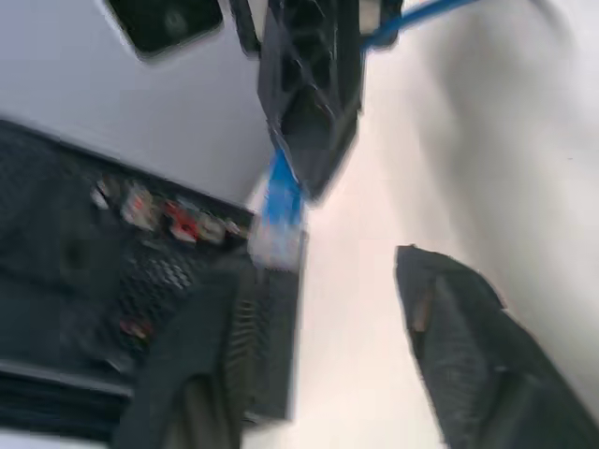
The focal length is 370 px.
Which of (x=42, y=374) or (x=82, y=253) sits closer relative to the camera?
(x=42, y=374)

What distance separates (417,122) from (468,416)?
0.23 m

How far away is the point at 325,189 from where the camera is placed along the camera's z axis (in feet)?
0.29

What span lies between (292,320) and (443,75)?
226 mm

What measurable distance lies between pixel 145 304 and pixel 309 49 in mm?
247

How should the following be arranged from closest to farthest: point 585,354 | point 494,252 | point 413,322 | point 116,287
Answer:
point 413,322 < point 585,354 < point 494,252 < point 116,287

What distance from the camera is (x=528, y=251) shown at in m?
0.14

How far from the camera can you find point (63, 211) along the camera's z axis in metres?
0.29

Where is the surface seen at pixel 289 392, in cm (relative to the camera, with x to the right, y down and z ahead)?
(-0.8, 12.7, 28.2)

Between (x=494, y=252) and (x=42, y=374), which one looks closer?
(x=494, y=252)

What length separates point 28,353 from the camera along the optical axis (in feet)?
0.75

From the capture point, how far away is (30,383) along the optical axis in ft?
0.75

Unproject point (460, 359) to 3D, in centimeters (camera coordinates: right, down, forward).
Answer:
(2.9, 2.4, 6.6)

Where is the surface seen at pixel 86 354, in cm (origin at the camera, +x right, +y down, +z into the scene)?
(-14.1, 8.5, 24.2)

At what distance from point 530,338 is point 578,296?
7.5 centimetres

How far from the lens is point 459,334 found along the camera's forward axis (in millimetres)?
67

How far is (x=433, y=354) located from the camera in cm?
7.6

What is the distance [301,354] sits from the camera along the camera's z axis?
0.29 meters

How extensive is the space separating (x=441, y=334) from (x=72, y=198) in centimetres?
31.1

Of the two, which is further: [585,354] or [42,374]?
[42,374]

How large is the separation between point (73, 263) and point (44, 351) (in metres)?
0.06

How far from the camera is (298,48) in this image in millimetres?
89

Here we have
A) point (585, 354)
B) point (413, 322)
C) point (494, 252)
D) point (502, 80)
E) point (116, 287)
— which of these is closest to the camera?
point (413, 322)
